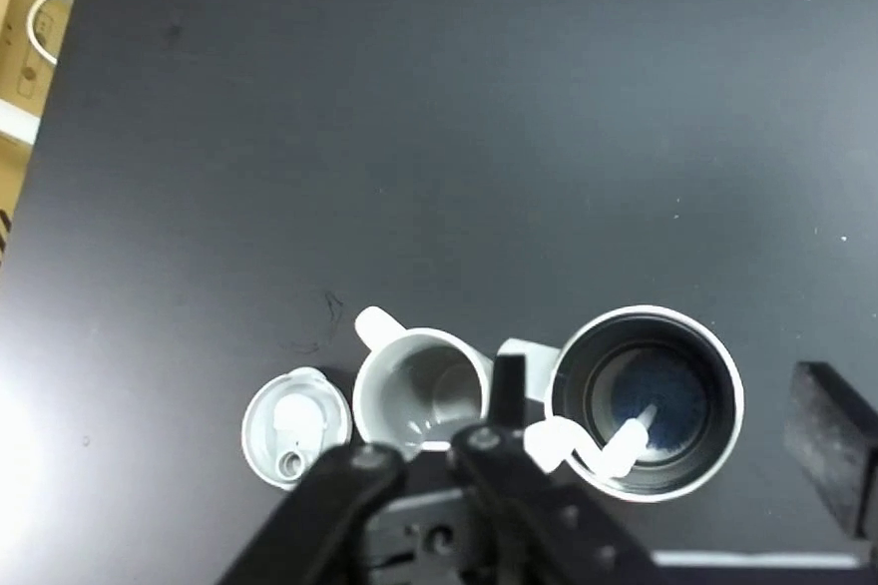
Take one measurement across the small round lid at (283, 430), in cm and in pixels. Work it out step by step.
Real size ≈ 8.9 cm
Opposite edges: (247, 462), (335, 387)
Apparent size = √((335 − 247)² + (462 − 387)²) = 116 px
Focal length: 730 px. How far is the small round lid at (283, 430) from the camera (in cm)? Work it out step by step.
Distance = focal length × real size ÷ apparent size = 730 × 8.9 ÷ 116 = 56.0 cm
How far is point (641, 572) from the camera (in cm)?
8.5
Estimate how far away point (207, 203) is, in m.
0.627
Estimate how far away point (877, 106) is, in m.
0.543
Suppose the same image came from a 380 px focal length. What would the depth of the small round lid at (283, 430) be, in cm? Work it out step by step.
Distance = focal length × real size ÷ apparent size = 380 × 8.9 ÷ 116 = 29.2 cm
